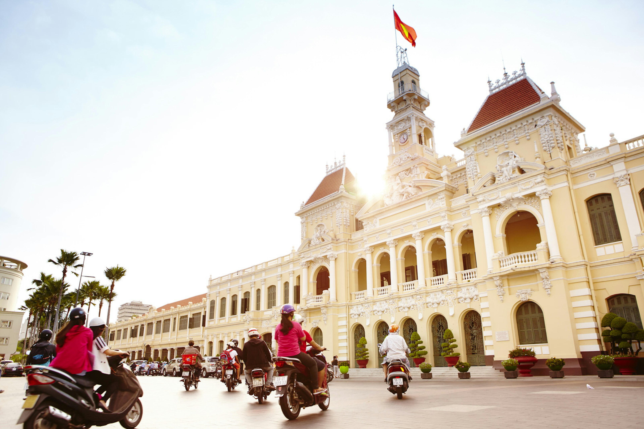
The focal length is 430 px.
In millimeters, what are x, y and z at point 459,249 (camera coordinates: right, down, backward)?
(8124, 2050, -25234)

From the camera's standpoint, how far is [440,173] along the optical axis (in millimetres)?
30234

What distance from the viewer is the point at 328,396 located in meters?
7.71

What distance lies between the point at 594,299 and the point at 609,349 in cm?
215

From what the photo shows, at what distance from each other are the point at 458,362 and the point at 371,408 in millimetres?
13942

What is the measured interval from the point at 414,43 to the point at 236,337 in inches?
1183

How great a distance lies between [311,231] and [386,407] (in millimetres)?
28450

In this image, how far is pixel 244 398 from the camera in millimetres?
11344

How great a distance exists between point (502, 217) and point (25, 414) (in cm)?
2182

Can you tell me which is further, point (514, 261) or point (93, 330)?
point (514, 261)

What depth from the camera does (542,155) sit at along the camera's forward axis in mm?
21672

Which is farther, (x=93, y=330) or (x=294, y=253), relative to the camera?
(x=294, y=253)

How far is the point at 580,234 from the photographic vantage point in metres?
19.7

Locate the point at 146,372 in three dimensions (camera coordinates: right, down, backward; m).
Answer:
(-15.30, 13.76, -37.22)

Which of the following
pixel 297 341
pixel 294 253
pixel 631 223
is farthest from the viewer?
pixel 294 253

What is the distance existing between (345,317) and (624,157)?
19171 millimetres

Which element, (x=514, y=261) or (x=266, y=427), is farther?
(x=514, y=261)

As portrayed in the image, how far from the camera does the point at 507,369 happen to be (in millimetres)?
18375

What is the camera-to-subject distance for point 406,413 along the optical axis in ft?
22.8

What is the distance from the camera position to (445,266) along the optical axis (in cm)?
2773

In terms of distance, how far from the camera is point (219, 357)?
27.8 m

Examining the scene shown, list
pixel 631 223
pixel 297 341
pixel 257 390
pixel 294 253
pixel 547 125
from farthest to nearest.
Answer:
pixel 294 253 > pixel 547 125 > pixel 631 223 > pixel 257 390 > pixel 297 341

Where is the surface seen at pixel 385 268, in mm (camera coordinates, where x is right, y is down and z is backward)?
(4679, 4002, -31672)
